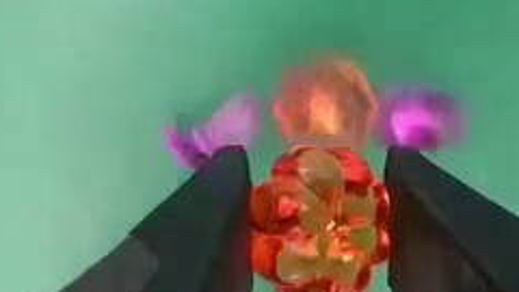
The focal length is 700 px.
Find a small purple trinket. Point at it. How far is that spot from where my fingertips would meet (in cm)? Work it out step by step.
Where the fingertips would meet: pixel (317, 183), depth ≈ 11.0 cm
Small purple trinket: pixel (422, 113), depth ≈ 14.6 cm
Ahead = object depth − fingertip depth = 14.6 − 11.0 = 3.6 cm
Right of the fingertips ≈ 2.5 cm
Down from the fingertips ≈ -0.8 cm
Total distance = √(ahead² + right² + down²) = √(3.6² + 2.5² + (-0.8)²) = 4.5 cm
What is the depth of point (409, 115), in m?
0.146
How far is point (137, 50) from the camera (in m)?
0.143
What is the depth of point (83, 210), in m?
0.150
